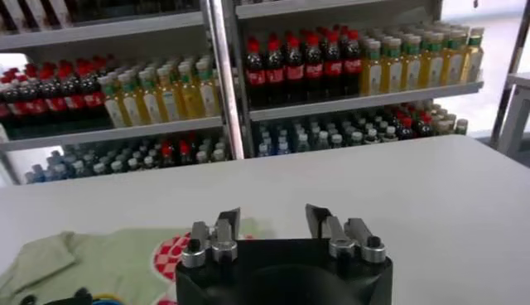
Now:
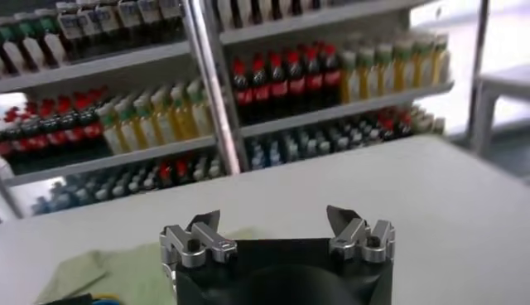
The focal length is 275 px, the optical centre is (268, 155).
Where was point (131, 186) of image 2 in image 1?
[130, 163]
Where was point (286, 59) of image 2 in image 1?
[305, 41]
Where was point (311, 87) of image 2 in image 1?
[329, 74]
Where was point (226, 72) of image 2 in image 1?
[239, 50]
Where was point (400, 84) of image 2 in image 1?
[425, 79]
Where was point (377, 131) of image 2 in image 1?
[393, 128]
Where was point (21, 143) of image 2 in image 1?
[17, 107]
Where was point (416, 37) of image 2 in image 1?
[447, 30]
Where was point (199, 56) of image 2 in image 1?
[212, 30]
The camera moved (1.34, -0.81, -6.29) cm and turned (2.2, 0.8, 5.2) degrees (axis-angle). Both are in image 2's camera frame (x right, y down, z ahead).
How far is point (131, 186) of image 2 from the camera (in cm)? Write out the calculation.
Same point in image 1: (130, 163)
Lens distortion: small
Corrected for the turn = (130, 163) rotated by (-2.2, -0.8, -5.2) degrees = (127, 186)
Parallax in x = 127 - 131 = -4 px, too small to triangulate
Estimated depth ~ 116.1 cm
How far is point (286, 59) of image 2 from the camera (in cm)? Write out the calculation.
Same point in image 1: (305, 41)
Lens distortion: small
Corrected for the turn = (305, 41) rotated by (-2.2, -0.8, -5.2) degrees = (291, 51)
Parallax in y = 51 - 59 = -8 px, too small to triangulate
Estimated depth ~ 107.5 cm
